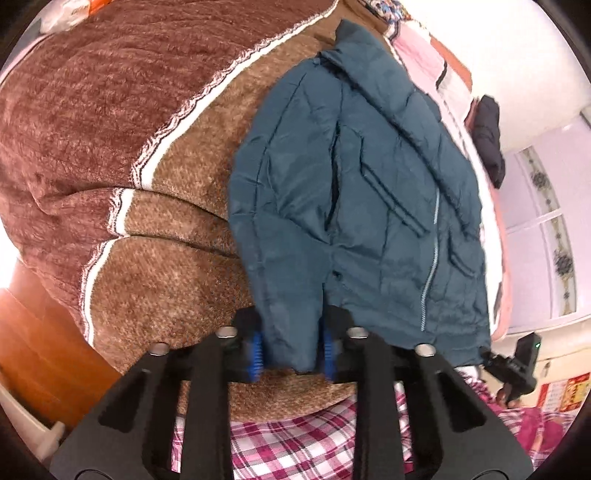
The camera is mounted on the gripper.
Compared with the dark teal padded jacket at (354,192), is the point at (207,230) farther from the camera?
No
What is the depth value of the brown fleece blanket at (111,129)?
11.6cm
The point at (266,189) — depth?
12.9cm
what depth is the point at (161,174) at
12.9cm
Find the depth of the point at (230,295).
13.1cm
Depth of the point at (203,260) from the viewer?
13.0cm
What is the direct line distance between the dark teal padded jacket at (354,192) and the point at (266,189)?
8.4cm
In this picture, how far from the camera is the point at (258,170)?
12.9cm
